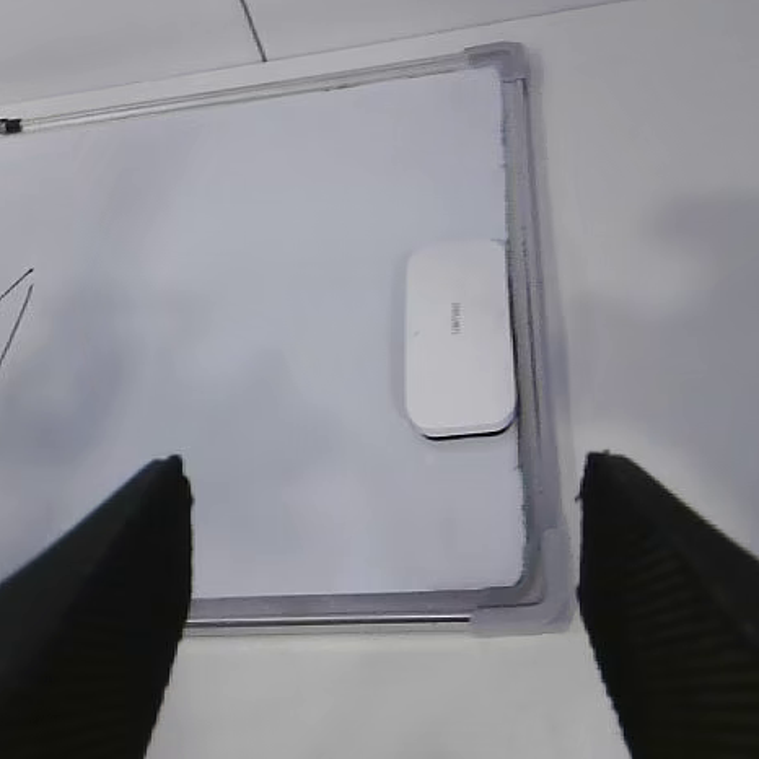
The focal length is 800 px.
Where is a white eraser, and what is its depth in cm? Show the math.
Pixel: (460, 385)
Edge pixels: (406, 339), (510, 339)
Size in the image = 510 - 406 = 104 px
Physical size ≈ 6.0 cm
Distance from the camera = focal length * physical size / size in the image = 800 * 6.0 / 104 = 46.2 cm
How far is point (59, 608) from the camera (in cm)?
7.9
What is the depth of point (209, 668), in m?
0.413
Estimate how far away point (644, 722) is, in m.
0.096
